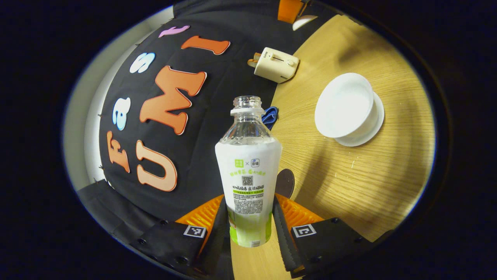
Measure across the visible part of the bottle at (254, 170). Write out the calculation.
Real span ≈ 4.7 cm
Edges: (221, 176), (278, 166)
Span in pixels = √((278 − 221)² + (176 − 166)²) = 58 px
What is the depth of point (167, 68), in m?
0.439
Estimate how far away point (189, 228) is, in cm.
5.9
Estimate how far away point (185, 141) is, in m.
0.516
